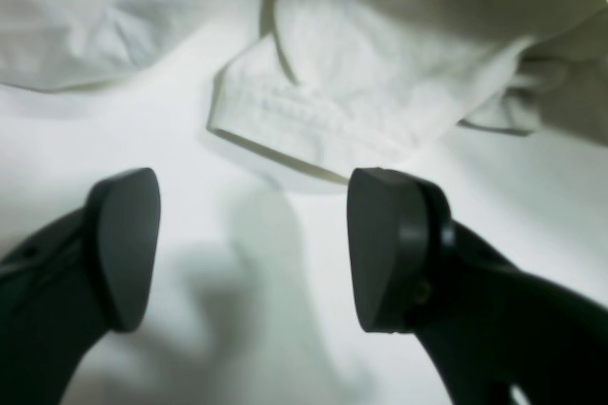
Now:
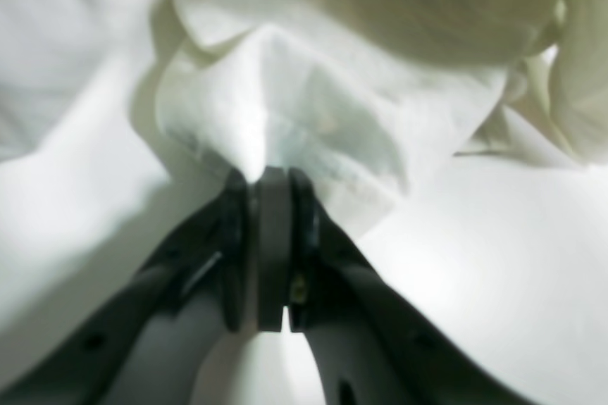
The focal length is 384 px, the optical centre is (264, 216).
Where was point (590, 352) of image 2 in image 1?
out of view
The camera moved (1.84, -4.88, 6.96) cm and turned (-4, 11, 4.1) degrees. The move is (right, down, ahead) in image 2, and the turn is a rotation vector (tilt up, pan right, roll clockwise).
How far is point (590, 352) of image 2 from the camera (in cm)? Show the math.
Same point in image 1: out of view, so can't triangulate
Depth: about 13.4 cm
